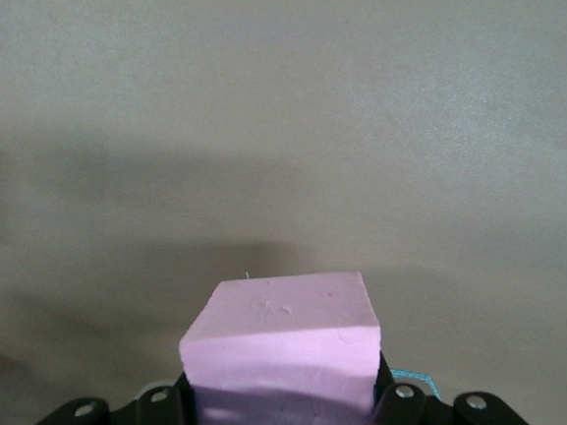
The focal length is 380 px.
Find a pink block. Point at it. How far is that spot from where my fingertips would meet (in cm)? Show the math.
Where the fingertips would meet: at (291, 352), depth ~ 16.4 cm
Pink block: at (280, 352), depth ~ 11.8 cm
Forward = object depth - fingertip depth = 11.8 - 16.4 = -4.6 cm
Right of the fingertips ~ 0.0 cm
Down from the fingertips ~ -1.7 cm
Distance = sqrt(forward**2 + right**2 + down**2) = sqrt((-4.6)**2 + 0.0**2 + (-1.7)**2) = 4.9 cm
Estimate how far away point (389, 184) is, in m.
0.245
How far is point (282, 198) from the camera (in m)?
0.246
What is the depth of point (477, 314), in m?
0.264
